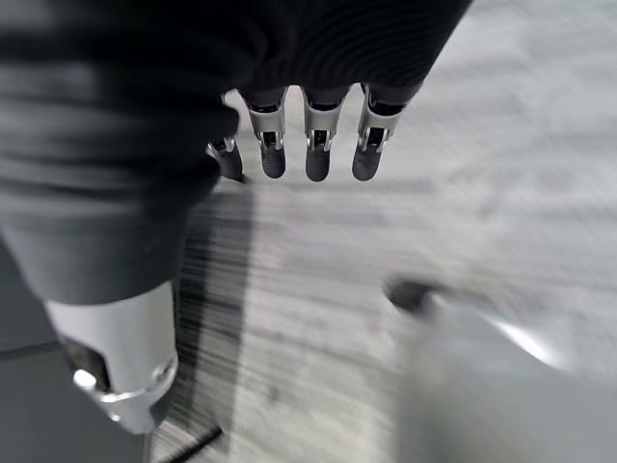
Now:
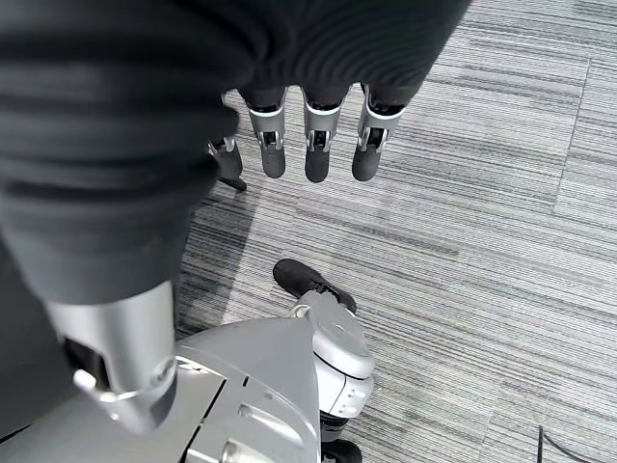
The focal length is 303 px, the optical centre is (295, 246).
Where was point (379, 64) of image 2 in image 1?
on the gripper
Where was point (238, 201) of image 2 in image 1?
[243, 192]
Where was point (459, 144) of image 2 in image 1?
hidden
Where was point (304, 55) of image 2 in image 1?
on the gripper
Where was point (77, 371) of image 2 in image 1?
on the gripper
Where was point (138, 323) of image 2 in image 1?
on the gripper
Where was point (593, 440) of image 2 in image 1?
out of view
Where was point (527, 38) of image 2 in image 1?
out of view
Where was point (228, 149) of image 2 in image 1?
on the gripper
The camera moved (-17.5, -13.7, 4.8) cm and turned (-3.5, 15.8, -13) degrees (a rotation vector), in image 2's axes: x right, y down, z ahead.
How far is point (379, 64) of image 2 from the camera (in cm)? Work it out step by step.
Match in image 1: it moves with the camera, so can't triangulate
Estimated depth ≈ 8.4 cm
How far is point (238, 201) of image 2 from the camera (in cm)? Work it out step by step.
Match in image 1: (243, 192)
Lens distortion: small
Without the rotation = (243, 192) rotated by (3.5, -15.8, 13) degrees = (167, 146)
Parallax in x = 167 - 238 = -71 px
Pixels from centre = 167 - 295 = -128 px
Depth = (focal length * move right - pixels from centre * move ahead) / parallax = (303 * (-17.5) - (-128) * 4.8) / (-71) = (-5302.5 - (-614.4)) / (-71) = -4688.1 / (-71) = 66.0 cm
